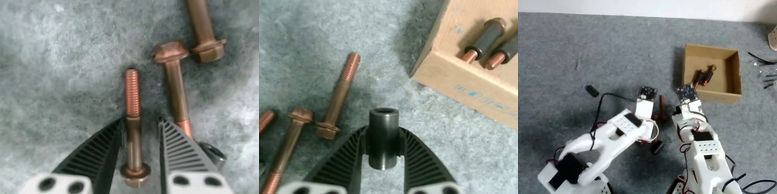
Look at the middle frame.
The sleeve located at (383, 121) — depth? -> The sleeve located at (383, 121) sits about 10.9 cm away.
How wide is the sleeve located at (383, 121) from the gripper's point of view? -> Around 2.2 cm across.
